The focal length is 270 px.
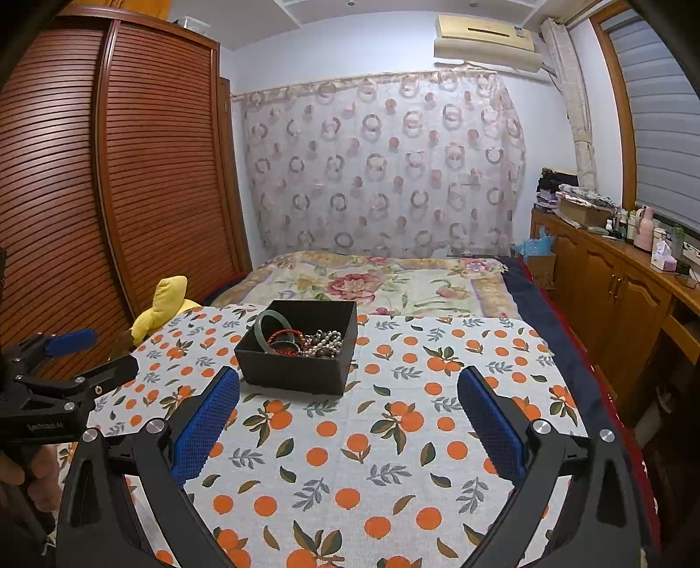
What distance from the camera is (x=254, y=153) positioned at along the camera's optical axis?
79.86 inches

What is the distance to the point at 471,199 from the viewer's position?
6.092 feet

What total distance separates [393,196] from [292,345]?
6.215 ft

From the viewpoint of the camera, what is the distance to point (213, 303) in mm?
1069

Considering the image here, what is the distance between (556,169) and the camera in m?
1.468

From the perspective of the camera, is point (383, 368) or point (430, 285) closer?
point (383, 368)

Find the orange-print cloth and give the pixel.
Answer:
[394, 437]

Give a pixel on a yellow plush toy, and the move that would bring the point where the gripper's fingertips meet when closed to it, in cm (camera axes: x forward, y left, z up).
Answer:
(162, 306), offset (46.6, 49.6, 0.6)

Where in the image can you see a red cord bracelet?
[287,335]

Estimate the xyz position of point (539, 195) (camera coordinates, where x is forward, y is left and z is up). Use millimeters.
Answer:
(1667, -1542, 805)

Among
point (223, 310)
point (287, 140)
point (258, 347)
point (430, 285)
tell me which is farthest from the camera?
point (287, 140)

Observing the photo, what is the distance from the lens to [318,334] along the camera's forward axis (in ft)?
1.243

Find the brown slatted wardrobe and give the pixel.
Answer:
[88,197]

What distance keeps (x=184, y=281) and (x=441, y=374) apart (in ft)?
2.295

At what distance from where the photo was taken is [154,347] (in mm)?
397

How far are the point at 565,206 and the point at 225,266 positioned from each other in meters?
2.129

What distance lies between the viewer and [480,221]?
1903 millimetres

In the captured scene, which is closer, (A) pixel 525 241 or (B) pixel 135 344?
(B) pixel 135 344

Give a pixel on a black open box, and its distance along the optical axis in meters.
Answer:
(293, 372), 0.288 meters

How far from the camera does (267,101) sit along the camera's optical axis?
180.1 cm

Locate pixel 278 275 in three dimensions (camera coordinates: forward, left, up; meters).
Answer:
(1.309, 0.350, 0.095)

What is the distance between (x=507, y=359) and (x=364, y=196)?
6.384 ft
